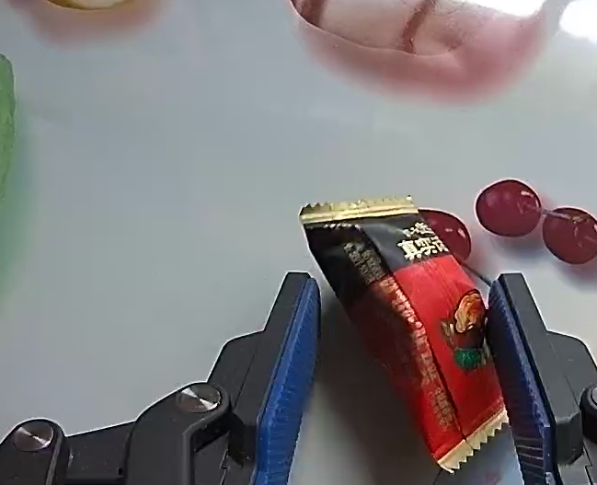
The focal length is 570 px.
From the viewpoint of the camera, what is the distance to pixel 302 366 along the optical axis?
4.15 inches

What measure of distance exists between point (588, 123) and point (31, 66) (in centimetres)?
18.0

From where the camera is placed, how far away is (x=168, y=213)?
0.477 ft

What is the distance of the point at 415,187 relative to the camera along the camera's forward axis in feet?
0.496

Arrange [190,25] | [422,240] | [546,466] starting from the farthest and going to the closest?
[190,25] → [422,240] → [546,466]

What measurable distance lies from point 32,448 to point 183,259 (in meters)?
0.072

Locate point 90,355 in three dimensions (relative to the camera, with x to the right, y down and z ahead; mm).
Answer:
(-51, 29, 131)

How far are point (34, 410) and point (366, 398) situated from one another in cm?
8.1

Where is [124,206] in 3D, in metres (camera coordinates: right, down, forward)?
(-0.046, -0.008, 0.146)

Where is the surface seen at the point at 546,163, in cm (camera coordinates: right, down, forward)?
(7.3, -2.2, 15.5)

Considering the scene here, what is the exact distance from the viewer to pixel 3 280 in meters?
0.136

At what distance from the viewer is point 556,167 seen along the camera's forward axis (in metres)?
0.155

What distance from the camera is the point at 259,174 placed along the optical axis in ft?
0.495

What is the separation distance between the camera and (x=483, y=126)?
0.521 ft

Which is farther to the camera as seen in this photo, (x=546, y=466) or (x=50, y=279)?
(x=50, y=279)

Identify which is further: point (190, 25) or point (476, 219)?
point (190, 25)

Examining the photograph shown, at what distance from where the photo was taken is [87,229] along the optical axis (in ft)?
0.468

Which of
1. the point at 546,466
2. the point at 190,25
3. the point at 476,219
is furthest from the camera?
the point at 190,25

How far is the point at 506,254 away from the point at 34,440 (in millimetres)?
121

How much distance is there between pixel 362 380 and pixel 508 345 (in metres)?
0.044

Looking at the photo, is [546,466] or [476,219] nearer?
[546,466]

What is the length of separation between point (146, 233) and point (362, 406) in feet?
0.224

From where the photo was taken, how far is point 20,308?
0.440 ft
